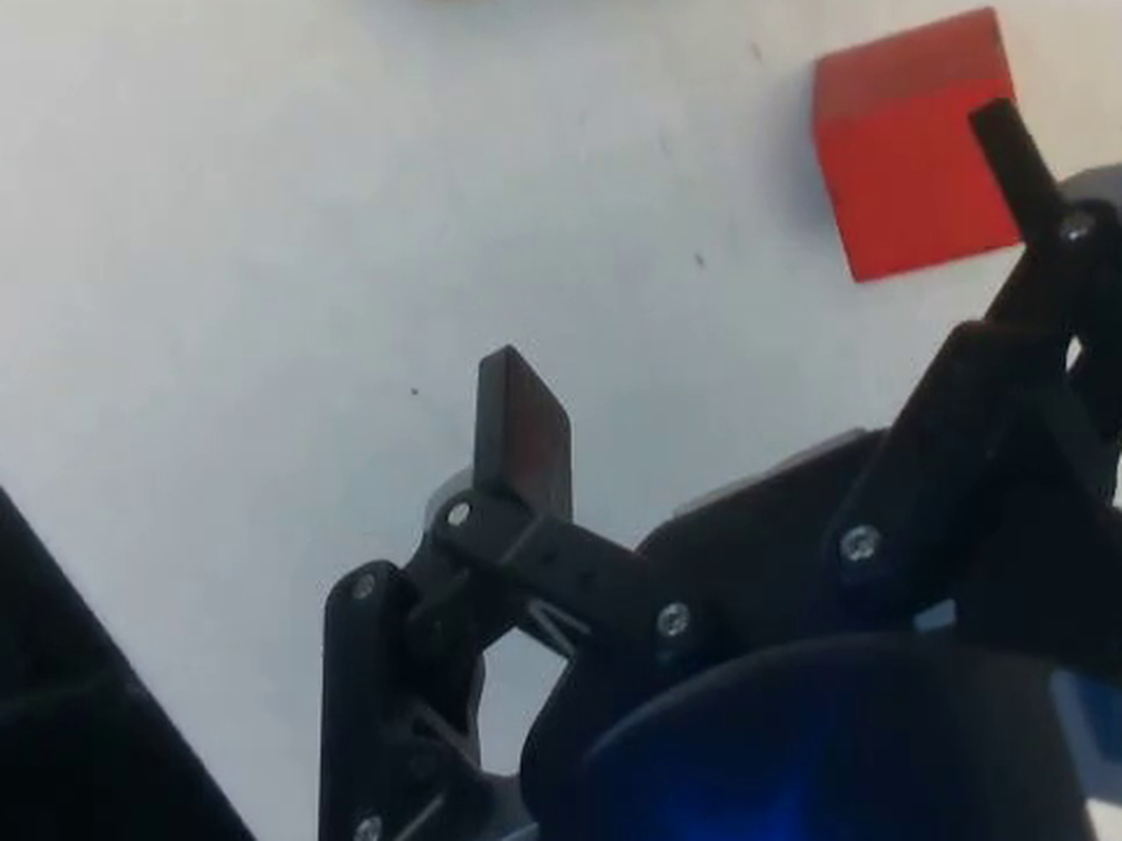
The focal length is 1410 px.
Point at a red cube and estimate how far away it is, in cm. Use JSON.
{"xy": [914, 193], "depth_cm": 36.5}
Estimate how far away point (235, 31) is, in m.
0.422
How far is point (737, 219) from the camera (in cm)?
43.1
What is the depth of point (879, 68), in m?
0.375
